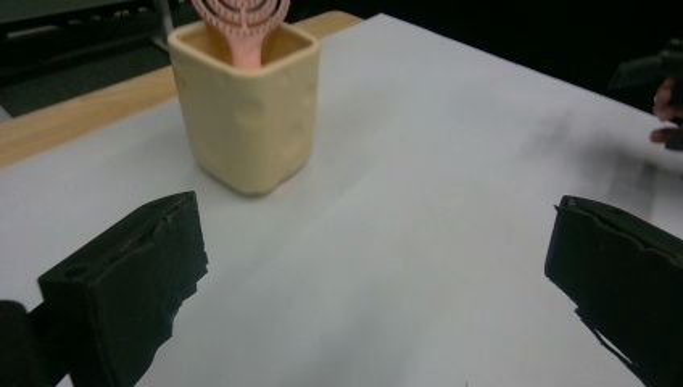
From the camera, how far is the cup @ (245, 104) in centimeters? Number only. 21.6
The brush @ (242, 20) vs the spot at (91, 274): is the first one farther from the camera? yep
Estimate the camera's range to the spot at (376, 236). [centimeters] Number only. 27.5
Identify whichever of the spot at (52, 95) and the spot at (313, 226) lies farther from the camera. spot at (52, 95)
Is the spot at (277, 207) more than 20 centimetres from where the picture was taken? yep
